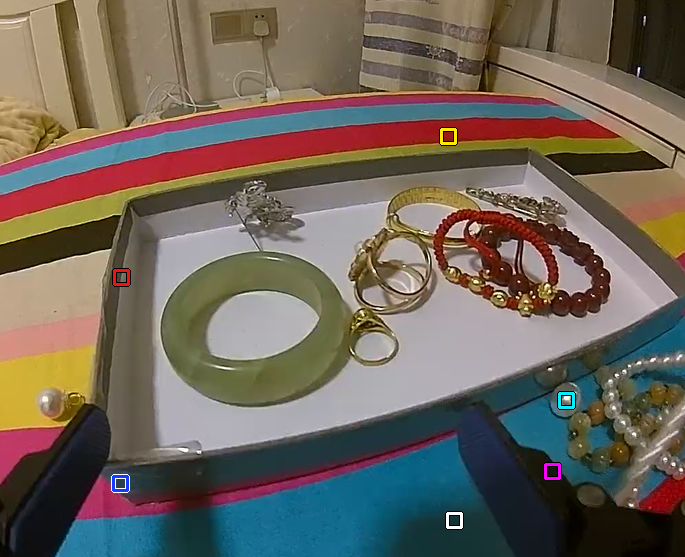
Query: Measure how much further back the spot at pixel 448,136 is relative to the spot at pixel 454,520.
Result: around 27.8 centimeters
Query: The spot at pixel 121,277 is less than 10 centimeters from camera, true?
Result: no
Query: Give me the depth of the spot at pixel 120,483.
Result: around 10.7 centimeters
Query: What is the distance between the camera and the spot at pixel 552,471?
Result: around 7.8 centimeters
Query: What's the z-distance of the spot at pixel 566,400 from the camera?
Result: around 15.1 centimeters
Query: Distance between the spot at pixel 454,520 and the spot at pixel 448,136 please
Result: around 36.2 centimeters
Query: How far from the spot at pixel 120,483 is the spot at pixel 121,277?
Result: around 10.5 centimeters
